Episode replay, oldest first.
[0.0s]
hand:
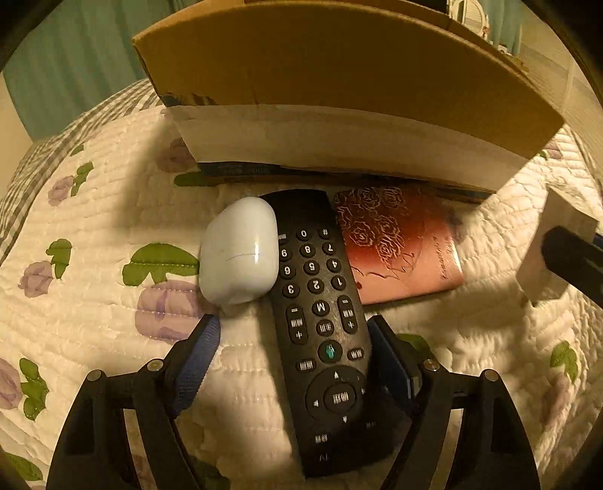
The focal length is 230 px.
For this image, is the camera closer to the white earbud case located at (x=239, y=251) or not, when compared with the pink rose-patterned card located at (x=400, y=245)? Yes.
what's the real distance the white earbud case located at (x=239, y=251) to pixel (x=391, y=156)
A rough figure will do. 8 centimetres.
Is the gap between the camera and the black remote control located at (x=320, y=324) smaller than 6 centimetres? No.
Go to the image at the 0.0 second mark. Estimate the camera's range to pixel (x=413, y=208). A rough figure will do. 11 centimetres.
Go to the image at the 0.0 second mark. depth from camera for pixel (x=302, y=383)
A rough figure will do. 8 centimetres.
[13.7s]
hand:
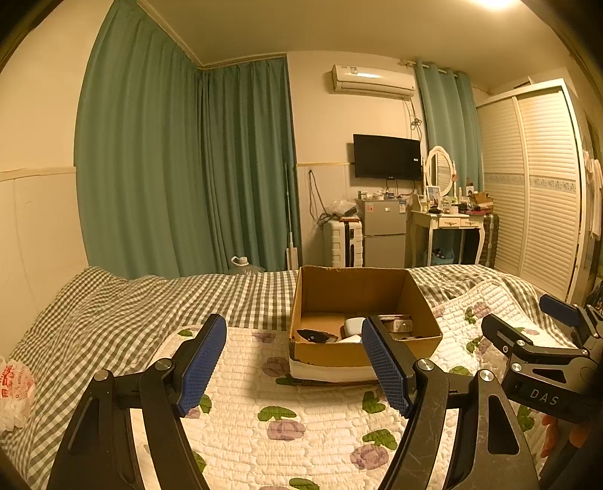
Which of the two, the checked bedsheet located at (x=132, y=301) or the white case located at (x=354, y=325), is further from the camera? The checked bedsheet.
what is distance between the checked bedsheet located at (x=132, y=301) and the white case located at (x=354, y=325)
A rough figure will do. 53 centimetres.
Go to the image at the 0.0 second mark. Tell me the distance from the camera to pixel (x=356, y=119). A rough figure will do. 8 centimetres.
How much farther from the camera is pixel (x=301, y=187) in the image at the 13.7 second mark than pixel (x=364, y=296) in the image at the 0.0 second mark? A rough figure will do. 197 centimetres.
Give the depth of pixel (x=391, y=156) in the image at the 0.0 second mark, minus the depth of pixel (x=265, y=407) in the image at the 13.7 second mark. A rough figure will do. -17 centimetres.
